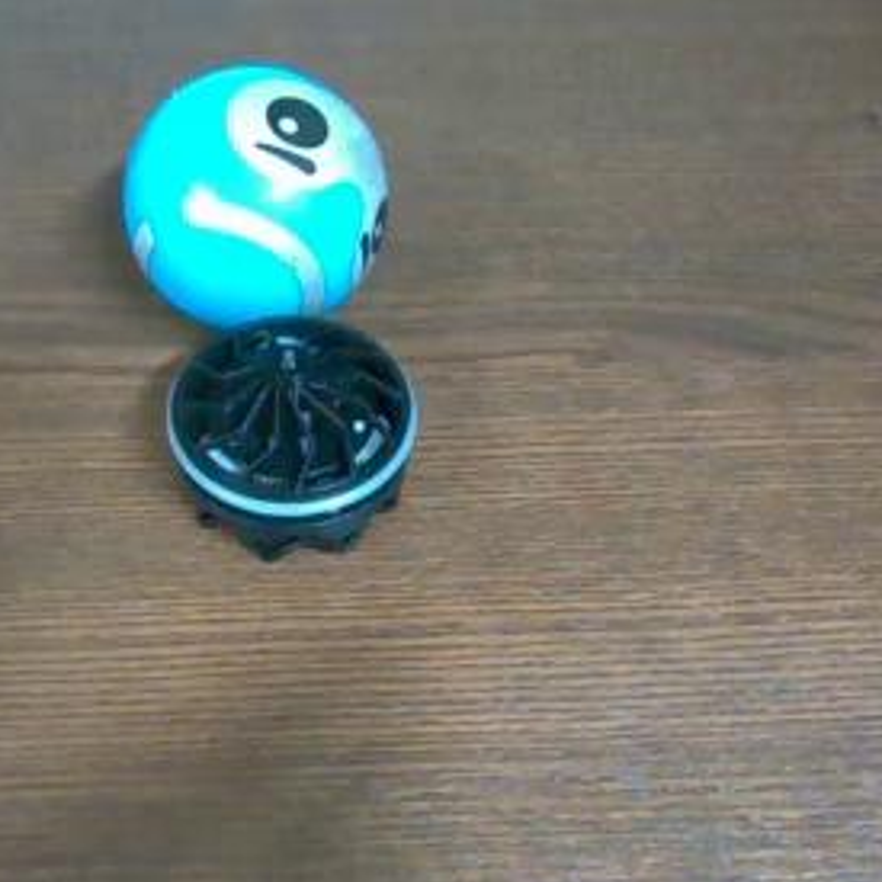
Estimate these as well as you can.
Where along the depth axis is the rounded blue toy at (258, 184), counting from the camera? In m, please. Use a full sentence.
From the lens, the rounded blue toy at (258, 184) is about 0.22 m away.

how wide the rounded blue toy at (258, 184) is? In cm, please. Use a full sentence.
To grasp the rounded blue toy at (258, 184), the gripper must open about 6 cm.

